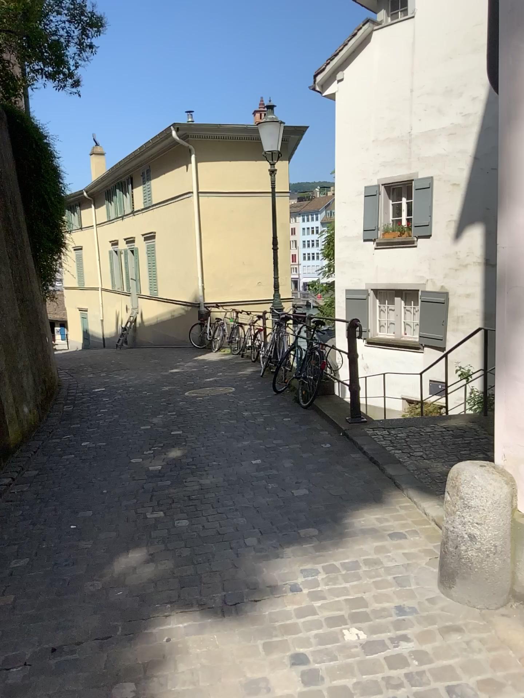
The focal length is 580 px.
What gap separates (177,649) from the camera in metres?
2.24

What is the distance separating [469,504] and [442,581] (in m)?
0.40

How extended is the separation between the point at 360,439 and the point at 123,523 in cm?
215

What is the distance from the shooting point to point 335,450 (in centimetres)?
467

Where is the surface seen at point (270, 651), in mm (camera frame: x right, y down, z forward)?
(26, 1132, 2164)

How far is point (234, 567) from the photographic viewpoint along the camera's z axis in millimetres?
2832

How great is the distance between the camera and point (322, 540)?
3051 mm

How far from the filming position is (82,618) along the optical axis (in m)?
2.50

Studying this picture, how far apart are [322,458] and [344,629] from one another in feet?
7.32

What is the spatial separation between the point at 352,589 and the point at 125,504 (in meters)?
1.80

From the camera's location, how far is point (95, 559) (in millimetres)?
3053

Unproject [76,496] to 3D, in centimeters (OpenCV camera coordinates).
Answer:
(-130, 104, 405)

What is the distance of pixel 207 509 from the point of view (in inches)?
142

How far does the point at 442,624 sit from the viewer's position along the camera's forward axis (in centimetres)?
227

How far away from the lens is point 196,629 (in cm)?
235

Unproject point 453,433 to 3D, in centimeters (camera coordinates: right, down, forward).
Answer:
(148, 68, 455)
